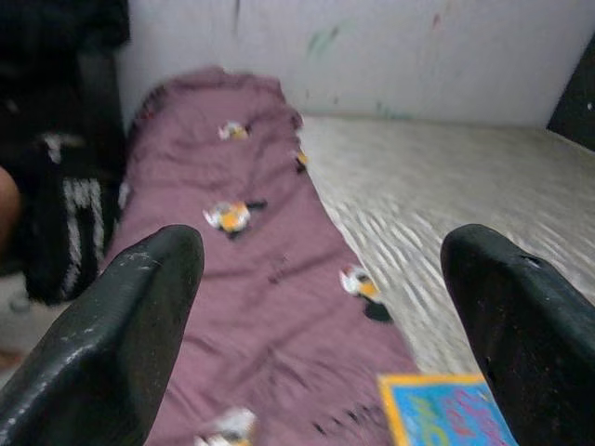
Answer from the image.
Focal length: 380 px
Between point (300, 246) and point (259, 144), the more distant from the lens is point (259, 144).
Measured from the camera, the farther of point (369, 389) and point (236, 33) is point (236, 33).
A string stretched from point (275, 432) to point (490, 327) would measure 14.7 inches.
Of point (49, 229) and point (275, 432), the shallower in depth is point (275, 432).
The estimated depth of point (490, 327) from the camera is 3.2 inches.
